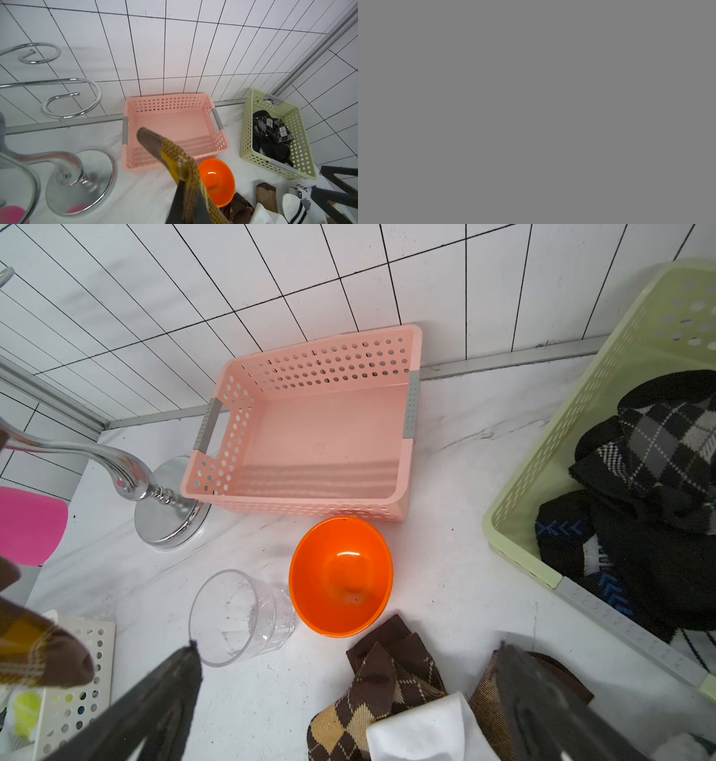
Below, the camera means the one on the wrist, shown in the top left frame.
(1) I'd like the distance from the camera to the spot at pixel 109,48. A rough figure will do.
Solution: 30 cm
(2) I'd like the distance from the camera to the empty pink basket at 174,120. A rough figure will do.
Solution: 47 cm
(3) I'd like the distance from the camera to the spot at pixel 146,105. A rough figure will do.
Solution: 44 cm
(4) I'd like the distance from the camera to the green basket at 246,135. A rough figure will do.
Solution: 45 cm
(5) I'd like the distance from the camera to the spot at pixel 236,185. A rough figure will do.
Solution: 39 cm
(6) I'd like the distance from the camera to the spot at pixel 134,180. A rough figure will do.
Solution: 35 cm
